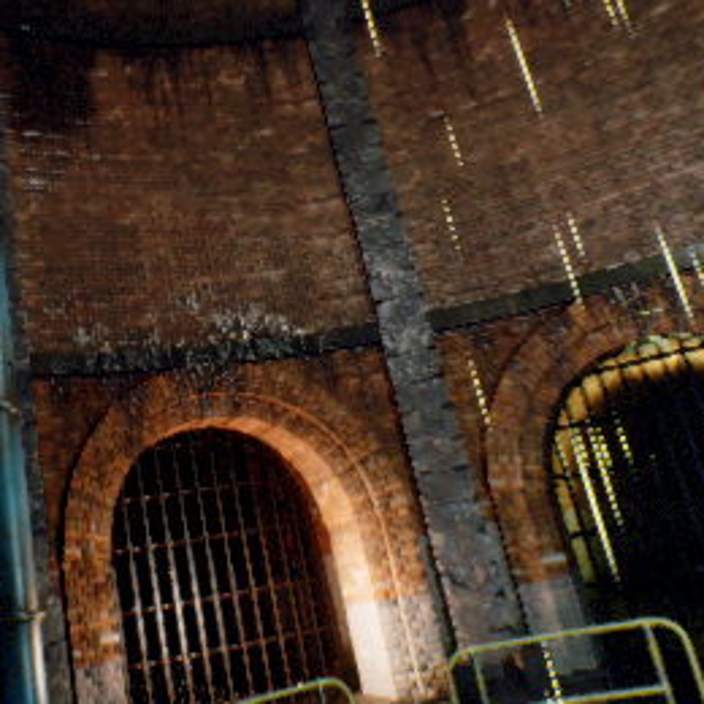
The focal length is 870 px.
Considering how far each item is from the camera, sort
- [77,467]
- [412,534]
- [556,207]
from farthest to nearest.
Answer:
[556,207] → [412,534] → [77,467]

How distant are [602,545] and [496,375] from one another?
37.9 feet

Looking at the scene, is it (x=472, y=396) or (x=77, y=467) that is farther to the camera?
(x=472, y=396)

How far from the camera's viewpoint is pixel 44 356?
10.1m

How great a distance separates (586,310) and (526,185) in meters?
1.90

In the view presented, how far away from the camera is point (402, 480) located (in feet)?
38.7

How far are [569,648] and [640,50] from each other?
25.1 ft

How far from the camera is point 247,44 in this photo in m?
13.0

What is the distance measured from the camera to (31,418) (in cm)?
963

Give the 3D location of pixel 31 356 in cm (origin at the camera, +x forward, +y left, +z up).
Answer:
(993, 387, -6)

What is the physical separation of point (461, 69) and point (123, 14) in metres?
5.11

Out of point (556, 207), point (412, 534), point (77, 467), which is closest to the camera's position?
point (77, 467)

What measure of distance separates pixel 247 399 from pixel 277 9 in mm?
6224

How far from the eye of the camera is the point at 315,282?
12.2 meters

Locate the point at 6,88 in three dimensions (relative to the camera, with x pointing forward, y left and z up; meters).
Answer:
(10.83, 4.68, 3.59)

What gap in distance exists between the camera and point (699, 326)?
1167 centimetres

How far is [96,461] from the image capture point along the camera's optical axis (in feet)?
33.2

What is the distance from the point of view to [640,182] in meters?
12.0

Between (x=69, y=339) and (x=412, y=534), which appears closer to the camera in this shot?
(x=69, y=339)

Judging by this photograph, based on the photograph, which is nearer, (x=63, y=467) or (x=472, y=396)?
(x=63, y=467)

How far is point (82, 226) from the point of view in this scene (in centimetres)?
1103

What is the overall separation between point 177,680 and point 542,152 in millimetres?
14003

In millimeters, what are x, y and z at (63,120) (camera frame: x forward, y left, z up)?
(11299, 4016, 3229)
